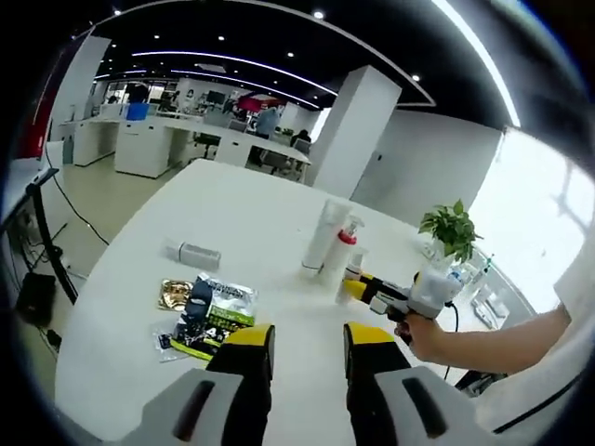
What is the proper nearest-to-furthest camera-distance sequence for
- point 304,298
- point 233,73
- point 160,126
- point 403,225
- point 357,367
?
point 357,367
point 304,298
point 403,225
point 160,126
point 233,73

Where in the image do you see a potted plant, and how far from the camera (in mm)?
(449, 229), 839 mm

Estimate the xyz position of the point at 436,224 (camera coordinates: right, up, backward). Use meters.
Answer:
(0.734, 0.062, -0.934)

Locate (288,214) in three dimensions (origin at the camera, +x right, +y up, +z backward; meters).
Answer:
(-0.063, 0.076, -0.701)

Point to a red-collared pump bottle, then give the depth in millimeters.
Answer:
(342, 249), 399 millimeters

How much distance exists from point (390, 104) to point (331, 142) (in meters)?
1.168

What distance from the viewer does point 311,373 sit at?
24.5cm

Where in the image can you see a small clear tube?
(193,254)

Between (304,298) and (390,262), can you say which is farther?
(390,262)

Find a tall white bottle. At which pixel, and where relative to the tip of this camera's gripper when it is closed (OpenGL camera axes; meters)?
(325, 236), offset (0.041, 0.048, -0.264)

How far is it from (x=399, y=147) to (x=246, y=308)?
3565 mm

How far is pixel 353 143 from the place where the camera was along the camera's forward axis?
2.581 m

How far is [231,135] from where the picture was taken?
219.6 centimetres

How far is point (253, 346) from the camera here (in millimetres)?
81

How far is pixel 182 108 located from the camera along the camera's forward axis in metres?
3.738

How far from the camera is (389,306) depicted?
30.1 centimetres

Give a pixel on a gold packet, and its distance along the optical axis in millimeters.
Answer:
[174,295], 255 millimeters

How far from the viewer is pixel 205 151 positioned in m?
2.824

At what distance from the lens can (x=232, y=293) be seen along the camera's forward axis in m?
0.319

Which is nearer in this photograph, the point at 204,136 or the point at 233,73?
the point at 204,136

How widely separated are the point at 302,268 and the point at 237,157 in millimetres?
2097

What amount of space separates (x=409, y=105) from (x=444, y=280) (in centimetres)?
378.3

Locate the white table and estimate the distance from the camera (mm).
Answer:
(231, 214), 546 mm
